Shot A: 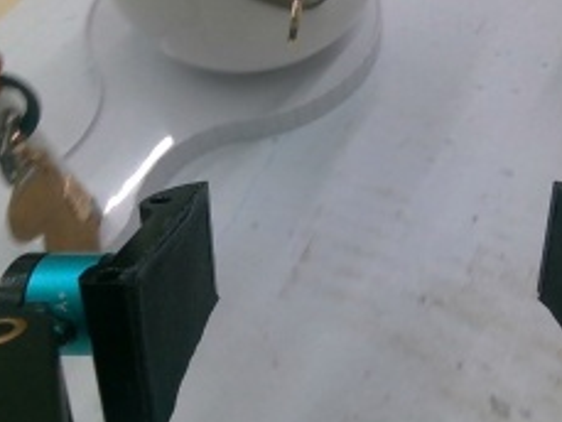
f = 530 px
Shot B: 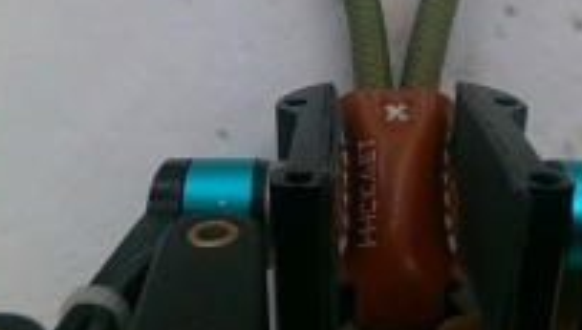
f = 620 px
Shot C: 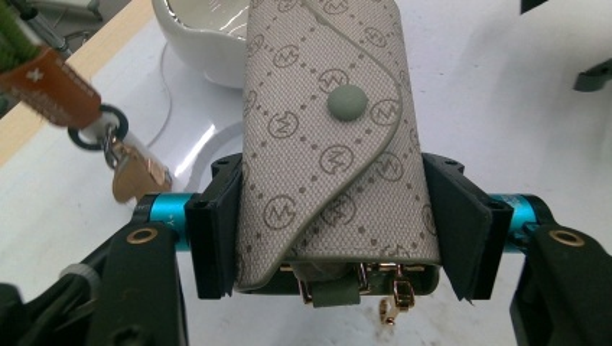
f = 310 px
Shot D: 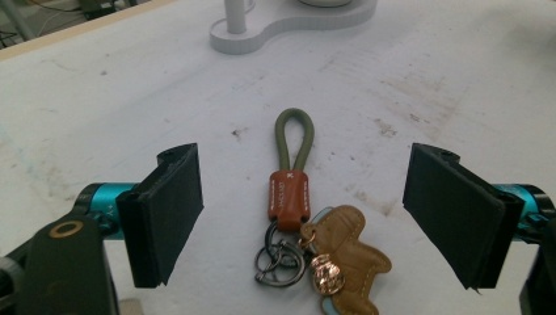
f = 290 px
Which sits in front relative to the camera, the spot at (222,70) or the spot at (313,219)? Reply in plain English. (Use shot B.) The spot at (313,219), by the look of it.
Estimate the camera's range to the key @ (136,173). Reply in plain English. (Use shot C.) The camera is 0.18 m from the key @ (136,173).
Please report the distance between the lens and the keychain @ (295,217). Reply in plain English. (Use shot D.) Estimated at 0.16 m.
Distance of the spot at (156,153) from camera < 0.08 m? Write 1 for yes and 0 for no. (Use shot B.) 0
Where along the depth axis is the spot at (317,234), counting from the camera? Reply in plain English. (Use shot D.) Looks like 0.15 m.
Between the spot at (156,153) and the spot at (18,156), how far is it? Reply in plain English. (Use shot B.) Estimated: 0.03 m.
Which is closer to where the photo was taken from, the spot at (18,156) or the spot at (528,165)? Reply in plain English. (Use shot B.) The spot at (528,165) is closer to the camera.
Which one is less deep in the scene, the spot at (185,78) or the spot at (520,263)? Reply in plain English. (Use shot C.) The spot at (520,263) is in front.
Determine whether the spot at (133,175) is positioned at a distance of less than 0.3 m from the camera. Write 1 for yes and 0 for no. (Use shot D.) 1
